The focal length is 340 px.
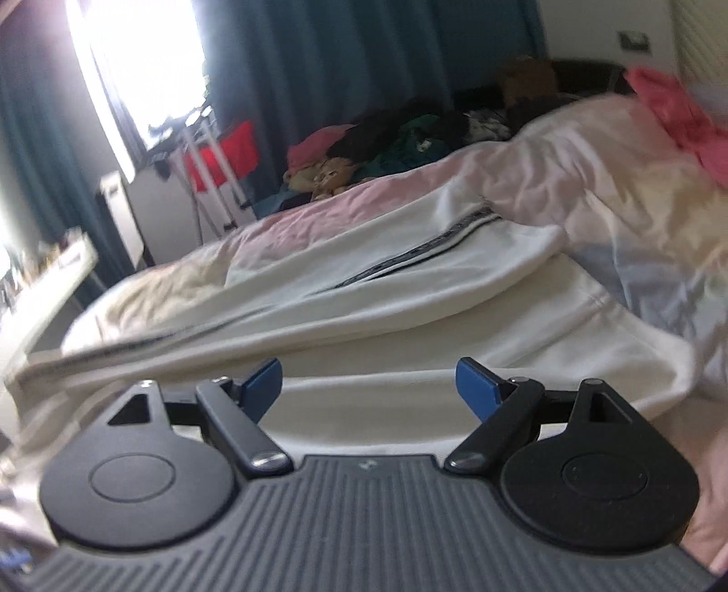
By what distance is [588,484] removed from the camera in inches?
1.70

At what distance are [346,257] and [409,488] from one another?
441 mm

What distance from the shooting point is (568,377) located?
0.757 ft

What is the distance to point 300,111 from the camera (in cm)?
137.0

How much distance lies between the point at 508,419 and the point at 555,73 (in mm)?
1545

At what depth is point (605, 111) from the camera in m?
0.502

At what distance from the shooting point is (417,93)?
1.350m

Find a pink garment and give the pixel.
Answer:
(674, 114)

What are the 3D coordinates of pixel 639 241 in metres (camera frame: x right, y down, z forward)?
(0.339, -0.060, 0.325)

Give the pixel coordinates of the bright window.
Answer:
[146, 59]

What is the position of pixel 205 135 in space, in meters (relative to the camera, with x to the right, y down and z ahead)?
(-0.614, -0.568, 1.053)

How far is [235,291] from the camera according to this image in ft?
1.621

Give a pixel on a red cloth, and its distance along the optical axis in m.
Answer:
[242, 149], 1.145 m

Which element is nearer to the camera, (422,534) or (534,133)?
(422,534)

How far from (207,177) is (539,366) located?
1154mm

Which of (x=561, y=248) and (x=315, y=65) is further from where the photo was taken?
(x=315, y=65)

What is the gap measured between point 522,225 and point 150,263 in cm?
150.3

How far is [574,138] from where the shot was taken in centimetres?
49.9

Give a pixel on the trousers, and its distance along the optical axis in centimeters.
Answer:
(410, 283), 36.4 centimeters

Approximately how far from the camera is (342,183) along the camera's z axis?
116.7cm

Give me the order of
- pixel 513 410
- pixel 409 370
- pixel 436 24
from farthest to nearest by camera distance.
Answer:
pixel 436 24 → pixel 409 370 → pixel 513 410
